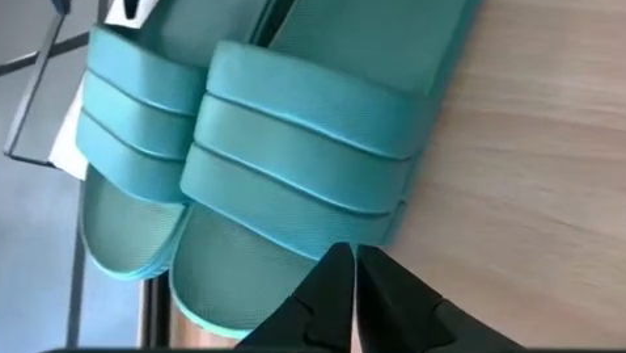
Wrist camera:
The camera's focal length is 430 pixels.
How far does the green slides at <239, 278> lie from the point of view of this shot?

~205 millimeters.

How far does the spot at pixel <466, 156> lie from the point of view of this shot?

~191 millimeters.

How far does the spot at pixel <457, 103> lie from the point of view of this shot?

~198 millimeters.

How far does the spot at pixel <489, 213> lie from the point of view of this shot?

~181 millimeters.

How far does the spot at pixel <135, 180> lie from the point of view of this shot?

~220 millimeters.

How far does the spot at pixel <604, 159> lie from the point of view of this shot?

~166 millimeters.

